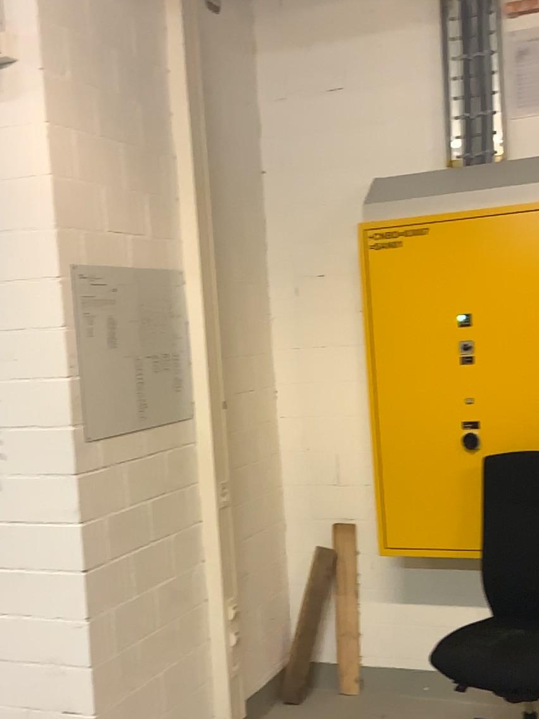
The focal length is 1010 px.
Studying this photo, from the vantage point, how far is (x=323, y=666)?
4.42 meters

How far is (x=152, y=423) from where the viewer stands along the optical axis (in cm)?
343

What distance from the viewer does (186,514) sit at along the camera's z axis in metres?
3.63

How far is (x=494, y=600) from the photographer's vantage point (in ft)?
11.7

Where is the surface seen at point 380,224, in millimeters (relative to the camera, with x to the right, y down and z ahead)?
(422, -510, 3833)

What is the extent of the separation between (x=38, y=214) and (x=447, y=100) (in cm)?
177

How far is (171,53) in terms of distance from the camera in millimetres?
3555

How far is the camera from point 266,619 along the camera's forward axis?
13.9 ft

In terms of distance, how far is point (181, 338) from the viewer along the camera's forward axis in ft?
11.8

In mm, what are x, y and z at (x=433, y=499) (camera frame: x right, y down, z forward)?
(621, 535, 3800)

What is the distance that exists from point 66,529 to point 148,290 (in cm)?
85

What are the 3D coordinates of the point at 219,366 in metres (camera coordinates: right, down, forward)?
(-0.20, 0.03, 3.95)

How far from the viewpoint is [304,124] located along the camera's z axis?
4.27 metres

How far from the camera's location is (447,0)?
3966 mm
